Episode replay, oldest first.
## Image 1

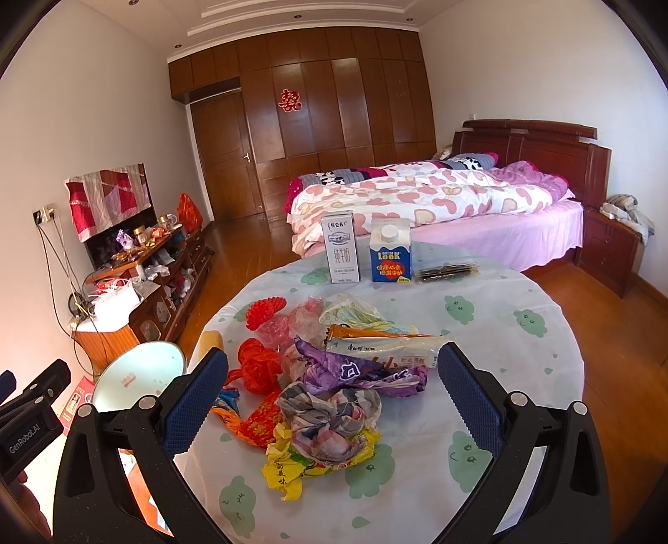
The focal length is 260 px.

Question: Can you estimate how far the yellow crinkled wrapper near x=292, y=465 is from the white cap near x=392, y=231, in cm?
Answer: 37 centimeters

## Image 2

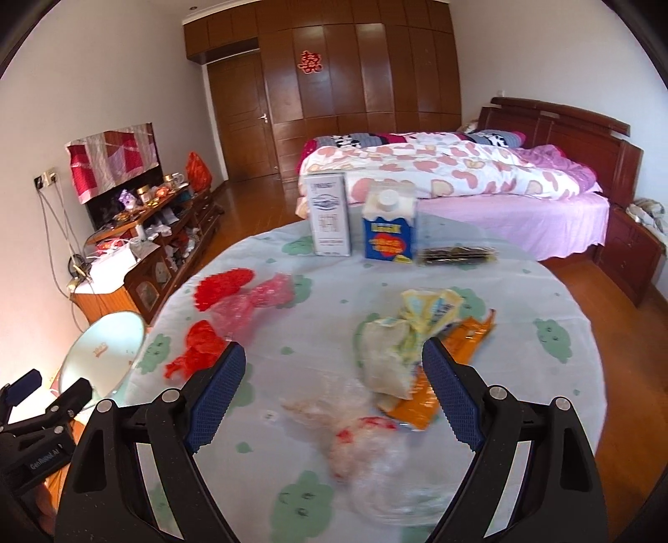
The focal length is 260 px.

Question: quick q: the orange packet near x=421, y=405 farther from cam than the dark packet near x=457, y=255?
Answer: nope

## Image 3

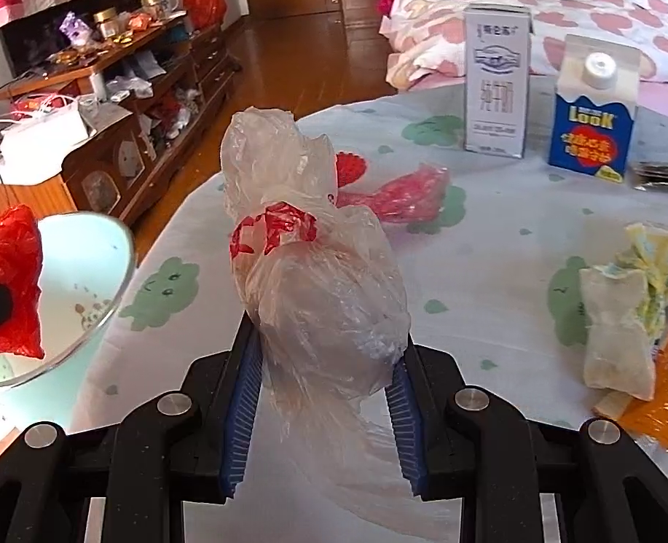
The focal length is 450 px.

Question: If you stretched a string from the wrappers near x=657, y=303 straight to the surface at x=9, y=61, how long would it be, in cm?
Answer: 164 centimeters

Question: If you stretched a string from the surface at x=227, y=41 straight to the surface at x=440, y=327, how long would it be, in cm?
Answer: 350 centimeters

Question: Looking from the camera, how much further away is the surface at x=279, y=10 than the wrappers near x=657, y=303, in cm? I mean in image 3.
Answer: 333 centimeters

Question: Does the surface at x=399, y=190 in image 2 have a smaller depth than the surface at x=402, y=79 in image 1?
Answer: yep

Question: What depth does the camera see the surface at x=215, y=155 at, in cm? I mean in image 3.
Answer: 171 centimeters

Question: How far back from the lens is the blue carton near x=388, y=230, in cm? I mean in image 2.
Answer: 35 centimeters

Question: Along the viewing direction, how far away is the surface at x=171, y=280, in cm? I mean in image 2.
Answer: 133 centimeters

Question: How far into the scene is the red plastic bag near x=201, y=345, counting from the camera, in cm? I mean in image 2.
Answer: 21 centimeters

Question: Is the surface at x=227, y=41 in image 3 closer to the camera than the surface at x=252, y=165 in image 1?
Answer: yep

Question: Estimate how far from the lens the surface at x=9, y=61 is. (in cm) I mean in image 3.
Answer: 106 centimeters

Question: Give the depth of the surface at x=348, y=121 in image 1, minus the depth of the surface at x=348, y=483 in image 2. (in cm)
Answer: 292 centimeters

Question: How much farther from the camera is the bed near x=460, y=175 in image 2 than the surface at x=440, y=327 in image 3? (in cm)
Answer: 68 centimeters

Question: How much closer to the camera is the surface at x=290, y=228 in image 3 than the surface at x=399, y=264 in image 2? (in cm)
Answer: 25 centimeters

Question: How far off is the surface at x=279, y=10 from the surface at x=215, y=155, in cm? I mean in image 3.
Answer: 261 centimeters

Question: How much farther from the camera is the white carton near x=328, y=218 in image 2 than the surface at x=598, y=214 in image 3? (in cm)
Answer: 7 centimeters

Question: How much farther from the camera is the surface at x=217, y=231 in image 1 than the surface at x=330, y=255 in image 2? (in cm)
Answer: 309 centimeters

